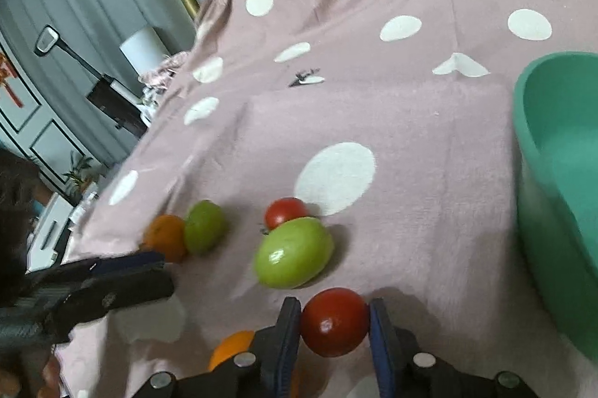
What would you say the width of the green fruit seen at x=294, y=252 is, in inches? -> 1.4 in
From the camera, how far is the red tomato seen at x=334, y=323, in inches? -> 4.3 in
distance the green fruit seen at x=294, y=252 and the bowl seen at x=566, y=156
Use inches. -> 7.9 in
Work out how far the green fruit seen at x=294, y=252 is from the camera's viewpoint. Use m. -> 0.155 m
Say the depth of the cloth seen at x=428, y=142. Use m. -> 0.191 m
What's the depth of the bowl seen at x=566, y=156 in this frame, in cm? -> 14.7 cm
